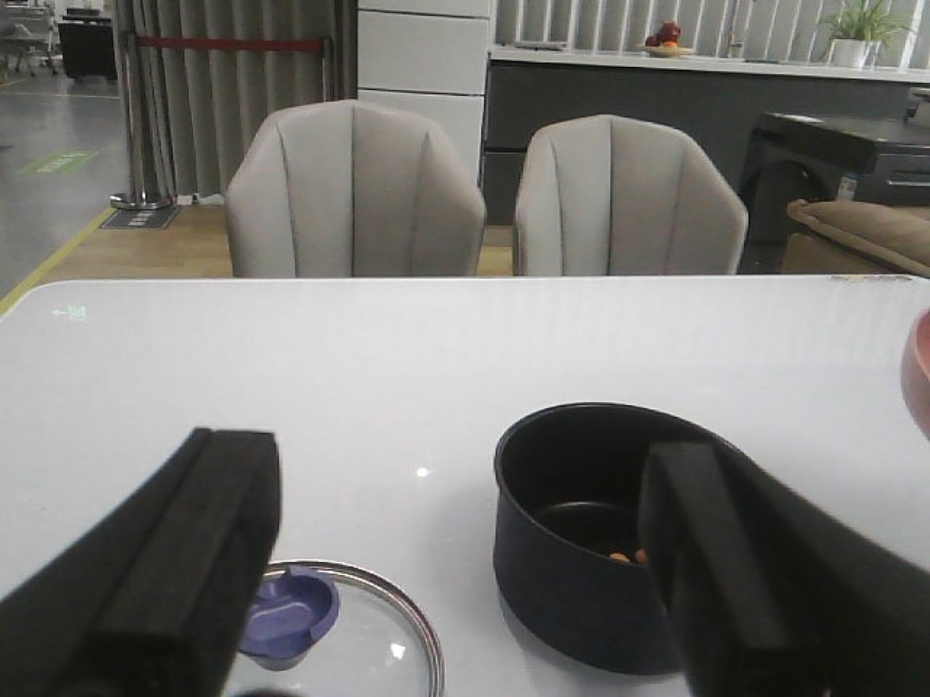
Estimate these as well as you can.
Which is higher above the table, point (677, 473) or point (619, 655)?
point (677, 473)
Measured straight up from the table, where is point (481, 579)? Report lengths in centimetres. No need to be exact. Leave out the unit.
0
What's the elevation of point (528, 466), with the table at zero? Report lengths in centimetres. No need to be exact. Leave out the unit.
5
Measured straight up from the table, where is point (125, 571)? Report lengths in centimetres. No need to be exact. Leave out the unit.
29
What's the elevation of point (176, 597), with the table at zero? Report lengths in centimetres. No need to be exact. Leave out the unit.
29
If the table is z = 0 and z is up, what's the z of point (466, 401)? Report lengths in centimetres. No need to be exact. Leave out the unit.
0
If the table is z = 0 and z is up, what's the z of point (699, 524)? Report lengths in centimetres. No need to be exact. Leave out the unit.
29
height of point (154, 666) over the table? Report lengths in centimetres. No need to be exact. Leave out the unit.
28
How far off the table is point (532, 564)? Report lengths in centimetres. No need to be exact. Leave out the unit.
6
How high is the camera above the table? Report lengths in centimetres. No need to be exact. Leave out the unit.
34
